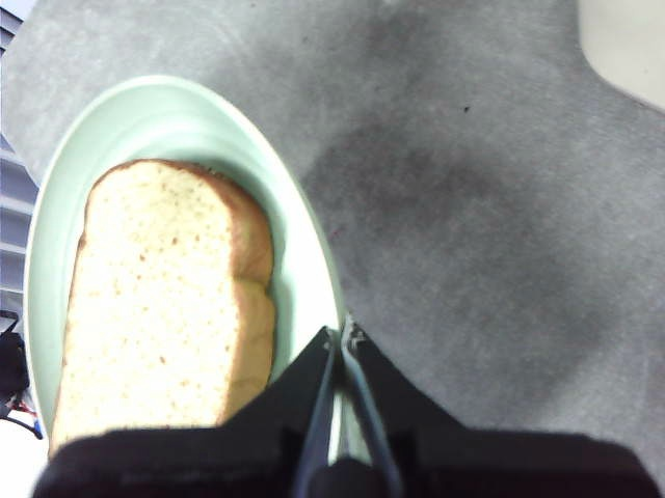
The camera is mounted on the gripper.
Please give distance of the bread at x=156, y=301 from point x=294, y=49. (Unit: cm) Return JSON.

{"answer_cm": 25.6}

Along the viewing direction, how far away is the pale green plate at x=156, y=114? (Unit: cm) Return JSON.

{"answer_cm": 18.1}

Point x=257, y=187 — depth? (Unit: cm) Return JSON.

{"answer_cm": 17.2}

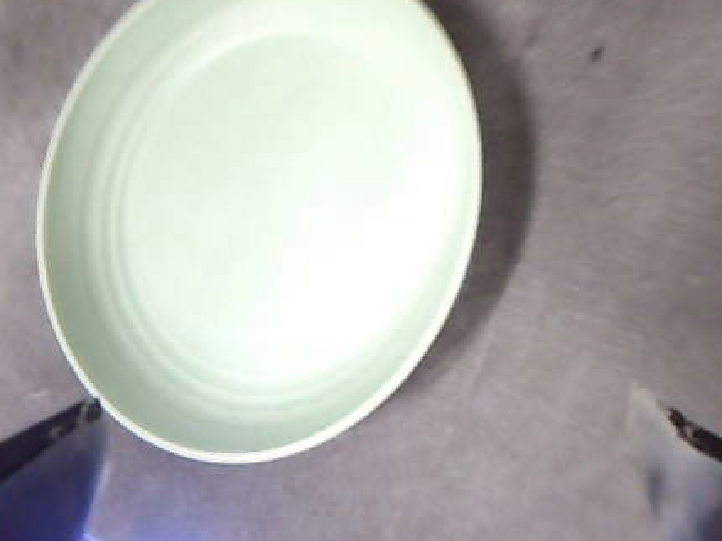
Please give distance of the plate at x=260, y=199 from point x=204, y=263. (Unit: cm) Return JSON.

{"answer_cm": 3.7}

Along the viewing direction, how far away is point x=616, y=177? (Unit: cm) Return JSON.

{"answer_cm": 25.6}

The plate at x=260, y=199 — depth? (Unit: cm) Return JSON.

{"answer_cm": 31.0}

